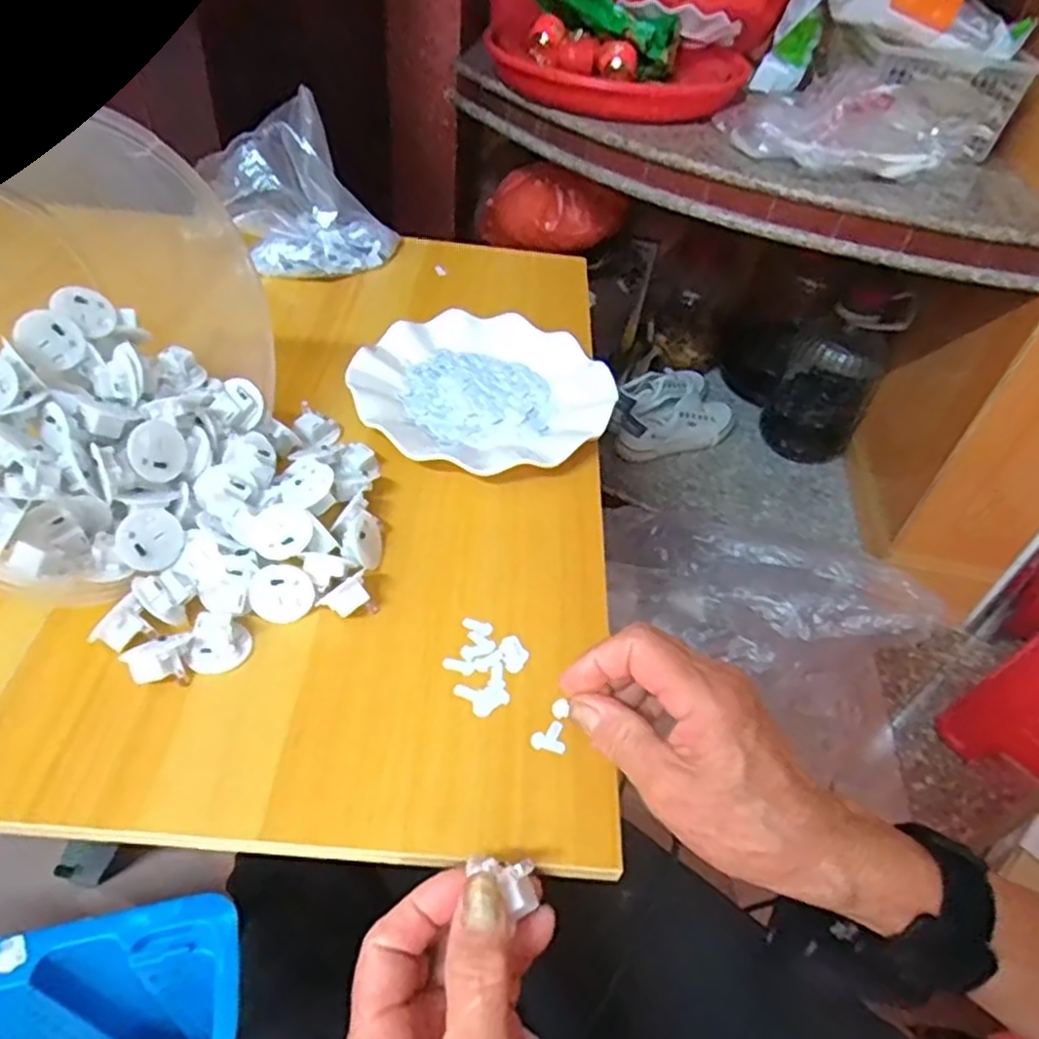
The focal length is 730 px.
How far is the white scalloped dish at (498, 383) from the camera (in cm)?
53.4
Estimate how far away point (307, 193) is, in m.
0.60
